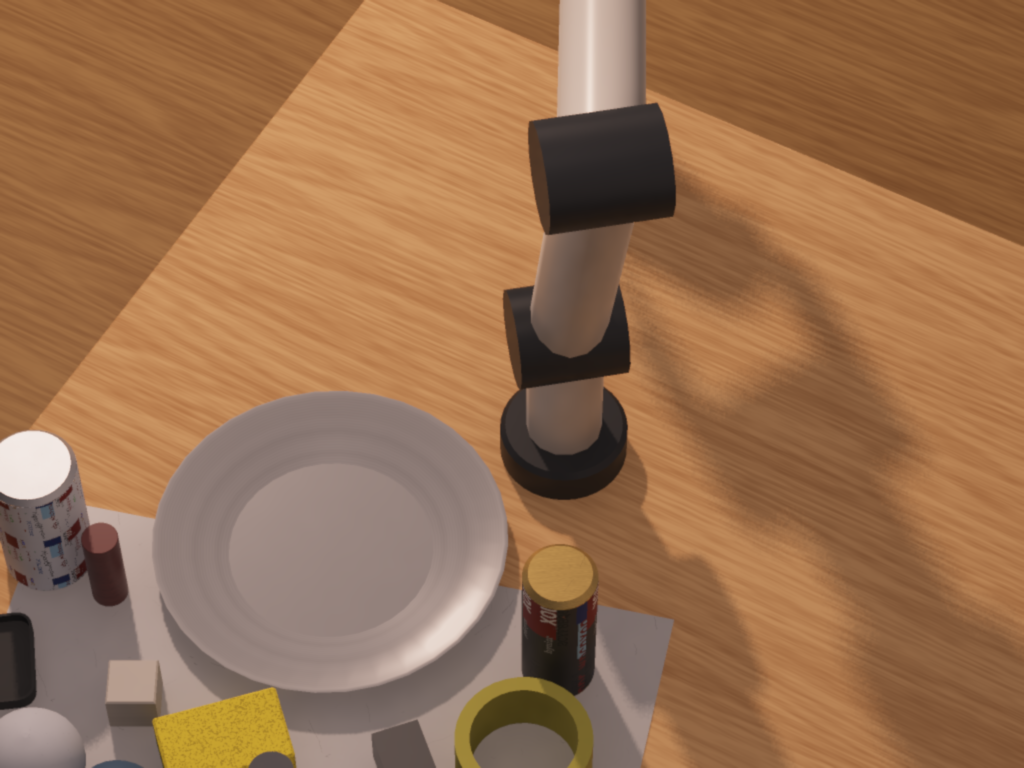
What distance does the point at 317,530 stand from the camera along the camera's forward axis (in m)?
2.297

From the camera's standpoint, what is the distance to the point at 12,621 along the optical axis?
225.3cm

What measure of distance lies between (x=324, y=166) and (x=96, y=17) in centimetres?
104.4

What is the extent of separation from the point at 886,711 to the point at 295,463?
0.481 m

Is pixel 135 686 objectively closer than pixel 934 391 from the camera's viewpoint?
Yes

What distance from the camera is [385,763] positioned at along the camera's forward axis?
2152mm

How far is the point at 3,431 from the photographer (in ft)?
10.323

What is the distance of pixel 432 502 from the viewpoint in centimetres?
230.8

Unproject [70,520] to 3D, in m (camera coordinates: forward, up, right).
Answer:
(2.211, -0.098, -0.317)

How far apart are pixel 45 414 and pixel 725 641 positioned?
1.808 ft

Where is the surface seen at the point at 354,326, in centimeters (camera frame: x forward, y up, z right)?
(241.1, 4.5, -12.3)

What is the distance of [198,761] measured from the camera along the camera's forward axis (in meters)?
2.151

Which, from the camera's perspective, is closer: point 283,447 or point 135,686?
point 135,686

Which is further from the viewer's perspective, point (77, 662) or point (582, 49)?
point (77, 662)

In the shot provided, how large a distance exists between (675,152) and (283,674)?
0.580 meters

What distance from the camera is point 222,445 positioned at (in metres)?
2.324

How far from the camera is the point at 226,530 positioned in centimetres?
229.5
